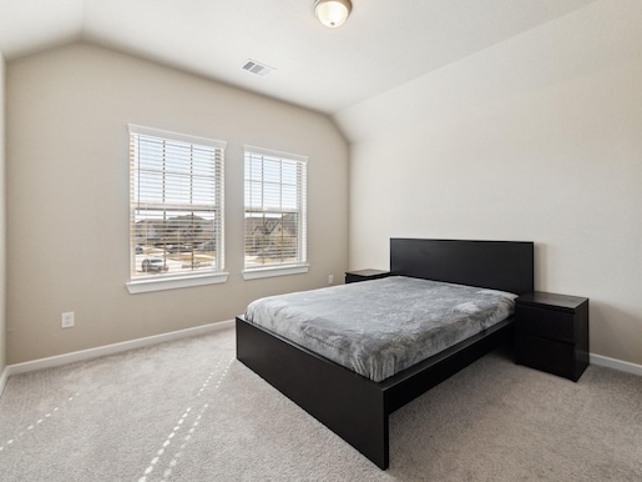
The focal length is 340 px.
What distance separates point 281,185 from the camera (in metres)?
4.44

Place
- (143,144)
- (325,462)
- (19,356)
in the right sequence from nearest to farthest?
(325,462), (19,356), (143,144)

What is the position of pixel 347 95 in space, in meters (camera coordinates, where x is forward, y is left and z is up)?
(4.11, -0.34, 1.81)

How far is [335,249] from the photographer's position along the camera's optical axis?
16.5 feet

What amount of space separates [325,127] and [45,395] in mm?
4109

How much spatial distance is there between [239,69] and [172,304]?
252 centimetres

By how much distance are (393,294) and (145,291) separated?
2414mm

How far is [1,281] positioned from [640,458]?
13.9 ft

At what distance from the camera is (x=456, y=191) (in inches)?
148

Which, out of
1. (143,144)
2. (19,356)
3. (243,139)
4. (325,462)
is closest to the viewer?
(325,462)

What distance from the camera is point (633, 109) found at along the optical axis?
2.52 m

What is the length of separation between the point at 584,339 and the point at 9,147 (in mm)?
4883

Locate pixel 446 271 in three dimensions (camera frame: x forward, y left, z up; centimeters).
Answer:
(372, -144, -34)

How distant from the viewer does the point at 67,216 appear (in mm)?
3033

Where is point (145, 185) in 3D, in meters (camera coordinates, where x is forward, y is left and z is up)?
(3.43, 1.72, 0.55)

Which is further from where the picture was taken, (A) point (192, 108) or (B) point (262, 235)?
(B) point (262, 235)

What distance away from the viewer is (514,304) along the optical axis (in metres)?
2.85

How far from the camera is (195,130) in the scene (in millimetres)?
3670

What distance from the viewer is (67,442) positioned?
1.98m

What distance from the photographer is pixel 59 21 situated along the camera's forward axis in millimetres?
2598

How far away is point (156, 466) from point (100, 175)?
2.51 meters

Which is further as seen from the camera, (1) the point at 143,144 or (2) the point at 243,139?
(2) the point at 243,139

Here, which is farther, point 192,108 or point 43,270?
point 192,108
